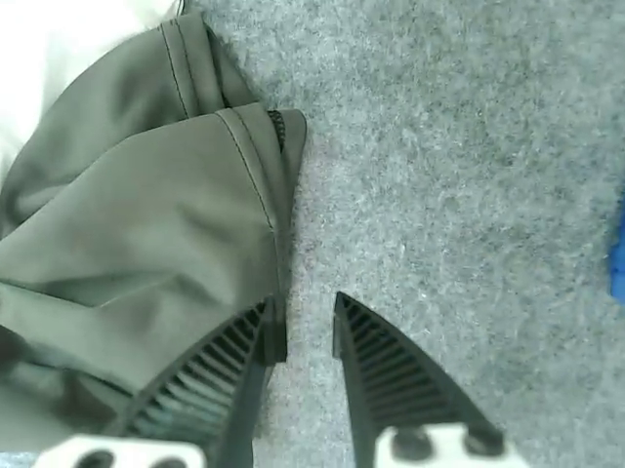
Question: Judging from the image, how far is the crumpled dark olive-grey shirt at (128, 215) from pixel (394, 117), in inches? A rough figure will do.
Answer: 5 in

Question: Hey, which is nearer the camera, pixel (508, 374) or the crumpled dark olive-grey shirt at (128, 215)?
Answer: the crumpled dark olive-grey shirt at (128, 215)

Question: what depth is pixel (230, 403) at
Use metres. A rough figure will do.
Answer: 0.09 m

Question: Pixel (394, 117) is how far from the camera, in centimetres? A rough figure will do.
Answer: 22 cm

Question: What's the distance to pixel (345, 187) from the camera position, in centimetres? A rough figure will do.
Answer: 23 cm

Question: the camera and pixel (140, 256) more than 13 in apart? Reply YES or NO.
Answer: NO

